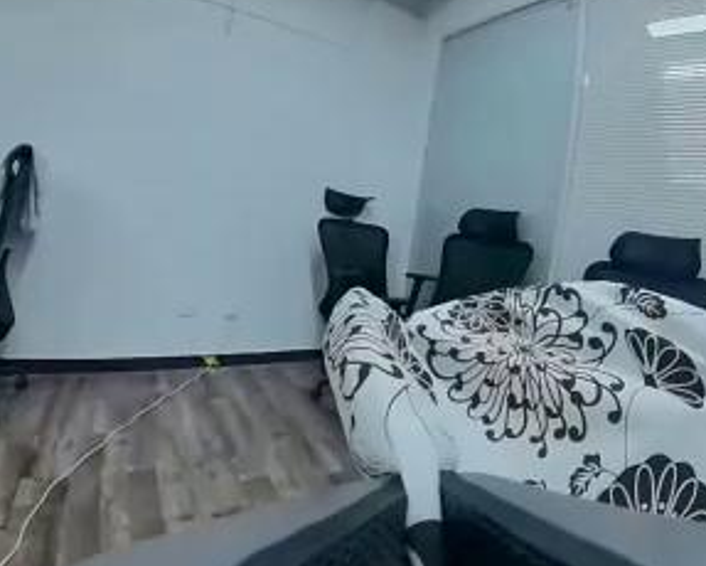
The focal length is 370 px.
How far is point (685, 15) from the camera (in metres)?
0.903

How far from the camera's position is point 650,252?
3.352ft

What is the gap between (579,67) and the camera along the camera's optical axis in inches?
52.80

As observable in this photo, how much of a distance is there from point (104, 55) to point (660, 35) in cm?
254.7

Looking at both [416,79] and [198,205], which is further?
[416,79]

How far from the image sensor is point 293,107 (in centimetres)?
209.4

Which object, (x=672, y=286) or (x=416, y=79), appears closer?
(x=672, y=286)

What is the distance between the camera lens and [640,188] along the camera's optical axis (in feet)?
3.760

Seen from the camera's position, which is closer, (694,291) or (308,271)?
(694,291)

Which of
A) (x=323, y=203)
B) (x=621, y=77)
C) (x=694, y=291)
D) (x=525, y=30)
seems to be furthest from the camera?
(x=323, y=203)

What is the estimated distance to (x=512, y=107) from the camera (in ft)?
5.568

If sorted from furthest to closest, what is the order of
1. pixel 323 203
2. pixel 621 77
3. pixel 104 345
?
1. pixel 323 203
2. pixel 104 345
3. pixel 621 77

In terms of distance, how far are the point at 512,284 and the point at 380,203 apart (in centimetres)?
121.9

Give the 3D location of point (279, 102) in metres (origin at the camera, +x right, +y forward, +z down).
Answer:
(-0.448, 2.052, -1.047)

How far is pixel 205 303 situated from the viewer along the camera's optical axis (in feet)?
6.888

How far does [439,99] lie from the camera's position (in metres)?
2.199

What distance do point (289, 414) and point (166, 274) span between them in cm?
100.9

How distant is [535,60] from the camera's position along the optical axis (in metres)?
1.556

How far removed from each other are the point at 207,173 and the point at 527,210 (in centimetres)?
168.2

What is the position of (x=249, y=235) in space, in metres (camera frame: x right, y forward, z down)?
(-0.600, 2.140, -0.276)

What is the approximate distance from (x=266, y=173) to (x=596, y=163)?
67.61 inches

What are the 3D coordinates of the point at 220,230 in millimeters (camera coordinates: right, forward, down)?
(-748, 2060, -294)

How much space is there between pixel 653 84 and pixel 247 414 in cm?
224.6
